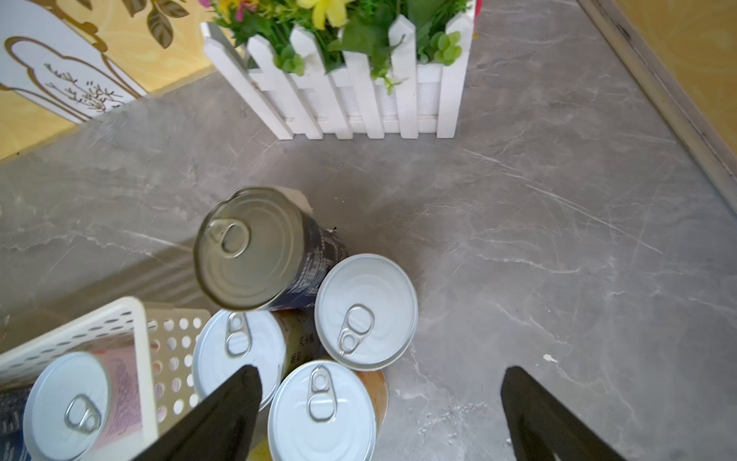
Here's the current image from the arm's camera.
Q: how far to the pink-labelled can at pixel (83, 407) from gripper tips in each direction
A: Left: 22.8 cm; down: 11.4 cm; forward: 5.8 cm.
Q: How far away does the white-lidded can at pixel (367, 295) sit from the point where this was shot?
A: 18.8 cm.
Q: Hey, is the dark tomato can at pixel (267, 255) within 15 cm of your fingertips right now? Reply YES or NO.
A: YES.
